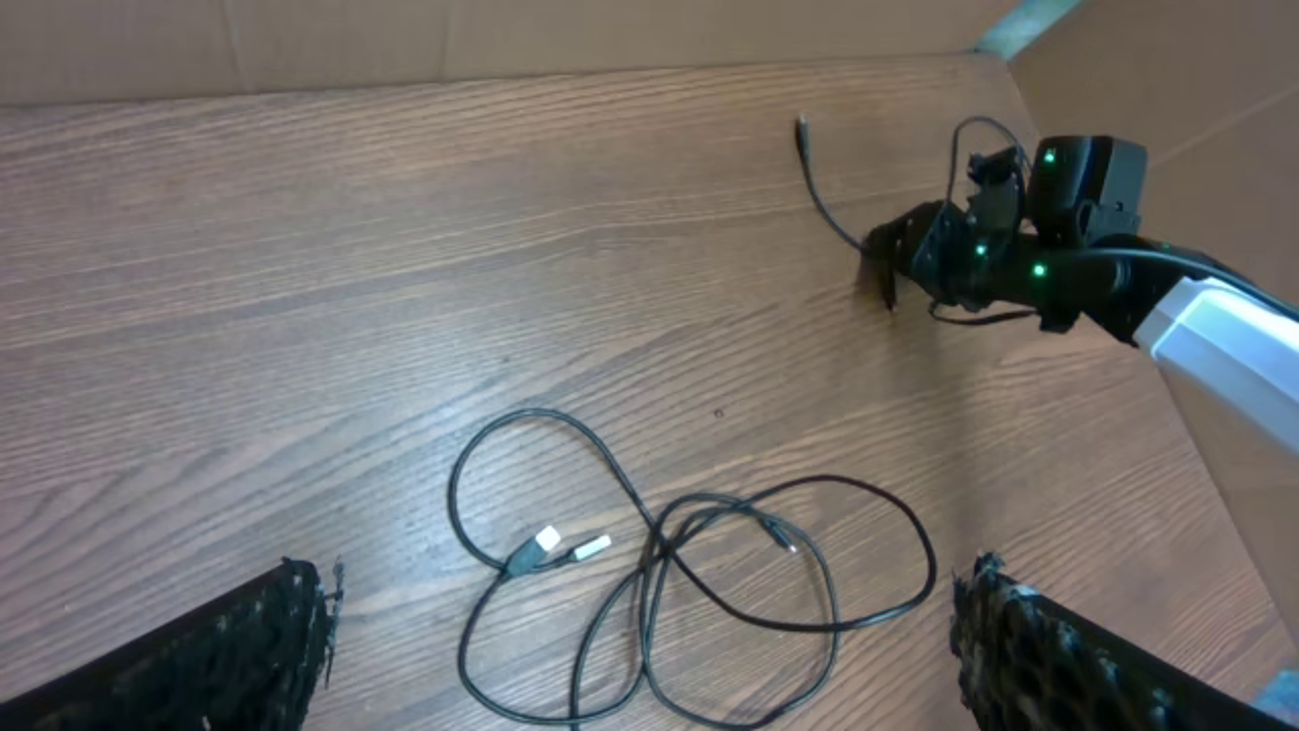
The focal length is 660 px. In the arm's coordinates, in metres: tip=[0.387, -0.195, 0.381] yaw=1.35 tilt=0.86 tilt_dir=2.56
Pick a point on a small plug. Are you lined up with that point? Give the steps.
Small plug: pixel (530, 555)
Spot straight below the gripper: (422, 594)
Error right in the image ≈ 0.068 m
Error up in the image ≈ 0.027 m
Image right, in the arm's axes = (cos(yaw), sin(yaw)) = (cos(1.35), sin(1.35)) = (0.219, 0.976)
Image up, in the arm's axes = (-sin(yaw), cos(yaw)) = (-0.976, 0.219)
Move = error right × image right + error up × image up = 0.068 × (0.219, 0.976) + 0.027 × (-0.976, 0.219) = (-0.011, 0.072) m
Target = tip + move = (0.387, -0.195) + (-0.011, 0.072) = (0.376, -0.123) m
Distance to move = √((-0.011)² + 0.072²) = 0.073 m
Lined up (within 0.02 m)? 0.073 ≥ 0.02, so no
